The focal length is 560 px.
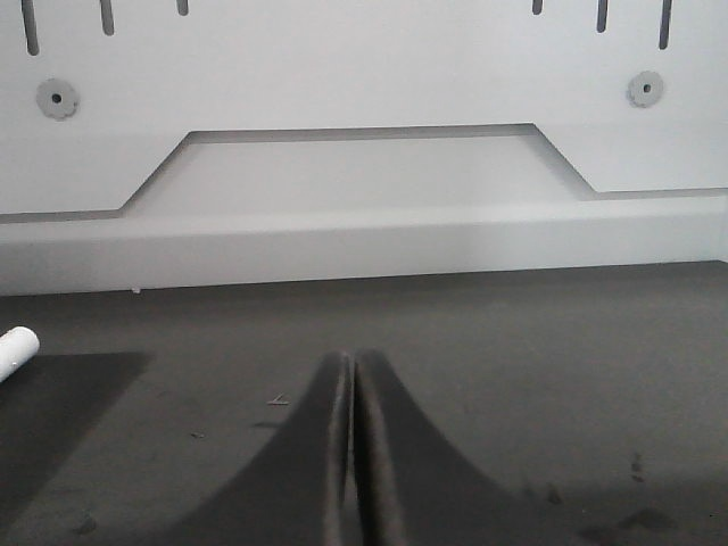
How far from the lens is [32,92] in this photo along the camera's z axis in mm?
771

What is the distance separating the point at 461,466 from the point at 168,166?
81.6cm

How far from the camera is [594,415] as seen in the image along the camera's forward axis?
1.618 feet

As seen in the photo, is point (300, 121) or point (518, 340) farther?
point (300, 121)

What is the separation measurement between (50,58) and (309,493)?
849 millimetres

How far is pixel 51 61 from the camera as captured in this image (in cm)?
76.4

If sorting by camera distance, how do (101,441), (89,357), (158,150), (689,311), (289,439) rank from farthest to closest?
1. (158,150)
2. (689,311)
3. (89,357)
4. (101,441)
5. (289,439)

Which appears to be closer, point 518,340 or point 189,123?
point 518,340

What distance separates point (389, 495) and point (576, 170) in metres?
0.882

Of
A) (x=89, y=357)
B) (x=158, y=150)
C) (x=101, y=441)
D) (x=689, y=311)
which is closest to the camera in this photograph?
(x=101, y=441)

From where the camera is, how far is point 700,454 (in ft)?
1.429

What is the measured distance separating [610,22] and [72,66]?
0.753 m

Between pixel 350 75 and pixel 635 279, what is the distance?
52.5 centimetres

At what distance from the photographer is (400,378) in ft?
1.858

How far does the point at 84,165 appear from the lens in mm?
801

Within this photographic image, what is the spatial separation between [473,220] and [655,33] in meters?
0.371

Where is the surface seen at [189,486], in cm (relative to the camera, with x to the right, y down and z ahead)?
(-11.6, 17.3, 41.5)

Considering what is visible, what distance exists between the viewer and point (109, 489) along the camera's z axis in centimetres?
41.4

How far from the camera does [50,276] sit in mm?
856

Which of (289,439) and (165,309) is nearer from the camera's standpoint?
(289,439)

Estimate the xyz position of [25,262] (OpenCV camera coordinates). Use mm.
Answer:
(-481, 18, 847)

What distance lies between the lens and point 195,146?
82.4 centimetres

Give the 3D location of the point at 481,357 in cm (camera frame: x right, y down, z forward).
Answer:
(14.4, 11.7, 61.0)
